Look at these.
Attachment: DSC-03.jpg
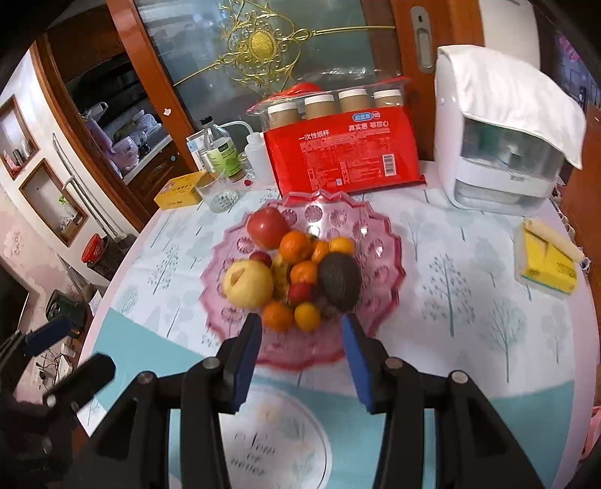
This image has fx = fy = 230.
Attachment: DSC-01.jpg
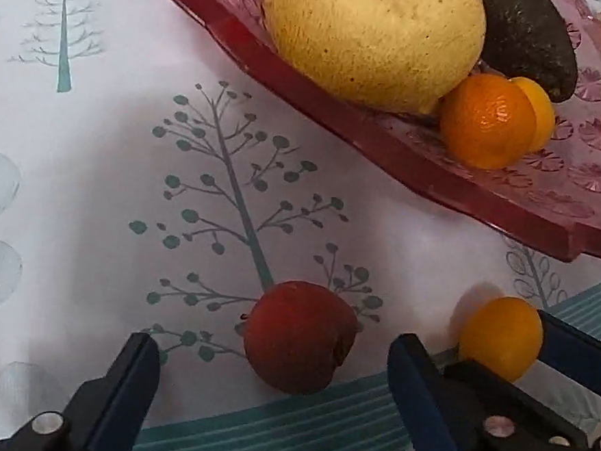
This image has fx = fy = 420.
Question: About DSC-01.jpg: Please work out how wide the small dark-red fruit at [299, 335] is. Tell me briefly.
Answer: About 3.0 centimeters across.

